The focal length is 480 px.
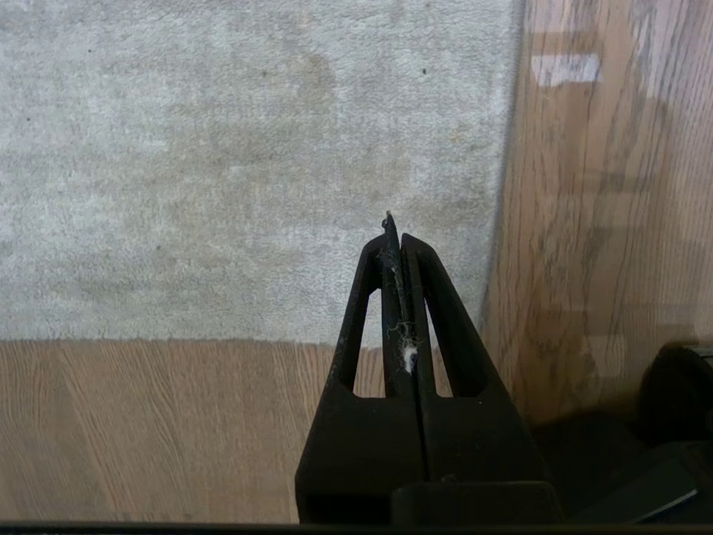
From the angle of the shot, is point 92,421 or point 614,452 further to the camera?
point 92,421

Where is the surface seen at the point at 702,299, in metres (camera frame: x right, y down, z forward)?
(0.369, 0.034, 0.508)

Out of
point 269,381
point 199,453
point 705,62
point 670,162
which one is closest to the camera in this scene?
point 705,62

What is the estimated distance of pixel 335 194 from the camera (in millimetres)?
461

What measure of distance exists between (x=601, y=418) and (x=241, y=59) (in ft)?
1.773

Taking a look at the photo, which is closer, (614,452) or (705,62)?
(705,62)

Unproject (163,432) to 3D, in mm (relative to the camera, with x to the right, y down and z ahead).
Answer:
(-243, 207, 597)

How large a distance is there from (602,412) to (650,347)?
97mm

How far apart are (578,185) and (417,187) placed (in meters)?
0.157

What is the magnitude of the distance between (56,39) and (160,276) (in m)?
0.232

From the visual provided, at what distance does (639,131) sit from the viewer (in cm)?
44.1

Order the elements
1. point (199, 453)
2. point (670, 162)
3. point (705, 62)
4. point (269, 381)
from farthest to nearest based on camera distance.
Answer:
point (199, 453)
point (269, 381)
point (670, 162)
point (705, 62)

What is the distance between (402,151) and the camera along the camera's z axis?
17.47 inches

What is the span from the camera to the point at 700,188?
0.460 meters

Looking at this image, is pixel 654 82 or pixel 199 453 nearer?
pixel 654 82

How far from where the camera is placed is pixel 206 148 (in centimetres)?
44.8

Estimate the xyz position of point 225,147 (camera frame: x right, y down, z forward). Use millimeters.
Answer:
(-122, -112, 447)

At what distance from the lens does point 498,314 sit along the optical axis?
522mm

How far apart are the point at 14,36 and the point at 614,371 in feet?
2.250

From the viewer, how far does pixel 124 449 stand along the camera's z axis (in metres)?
0.610

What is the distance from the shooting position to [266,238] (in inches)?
18.95

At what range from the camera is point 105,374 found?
565mm

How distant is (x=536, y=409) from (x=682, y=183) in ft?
0.957
